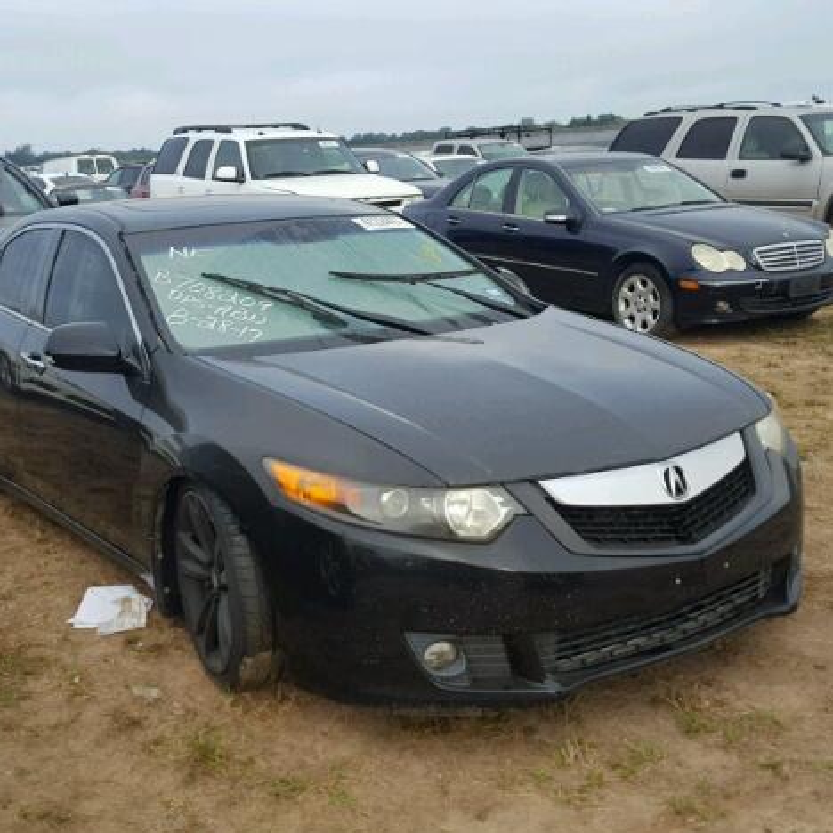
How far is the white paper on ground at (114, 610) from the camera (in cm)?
457.0
